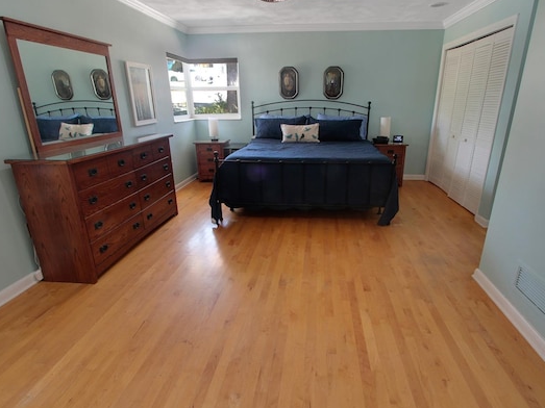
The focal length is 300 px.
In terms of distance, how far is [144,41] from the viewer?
3.94 meters

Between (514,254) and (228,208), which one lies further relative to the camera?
(228,208)

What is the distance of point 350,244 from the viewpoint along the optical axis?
9.65ft

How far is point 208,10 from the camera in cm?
408

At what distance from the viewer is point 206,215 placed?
378cm

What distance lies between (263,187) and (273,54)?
2.70m

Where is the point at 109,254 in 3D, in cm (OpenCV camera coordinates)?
(-133, 42, 261)

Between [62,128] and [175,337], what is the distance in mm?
1940

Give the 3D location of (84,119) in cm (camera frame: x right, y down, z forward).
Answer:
(-164, -75, 284)

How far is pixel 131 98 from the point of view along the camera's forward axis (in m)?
3.68

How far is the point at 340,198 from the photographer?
3.38 meters

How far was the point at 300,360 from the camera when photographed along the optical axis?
1.62 metres

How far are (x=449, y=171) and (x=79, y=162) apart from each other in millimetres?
4426

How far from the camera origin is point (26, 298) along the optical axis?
2268 mm

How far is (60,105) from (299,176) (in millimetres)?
2192

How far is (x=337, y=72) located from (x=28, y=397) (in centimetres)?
502

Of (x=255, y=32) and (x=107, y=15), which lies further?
(x=255, y=32)

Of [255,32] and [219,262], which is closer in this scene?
[219,262]

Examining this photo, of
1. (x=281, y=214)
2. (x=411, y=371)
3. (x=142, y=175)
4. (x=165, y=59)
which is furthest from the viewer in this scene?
(x=165, y=59)

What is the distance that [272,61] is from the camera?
5.03 m

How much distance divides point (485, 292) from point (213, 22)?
16.2 feet

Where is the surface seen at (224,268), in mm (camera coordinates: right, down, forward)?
(-396, 544, 2595)

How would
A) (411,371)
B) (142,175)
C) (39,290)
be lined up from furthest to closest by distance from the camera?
(142,175)
(39,290)
(411,371)
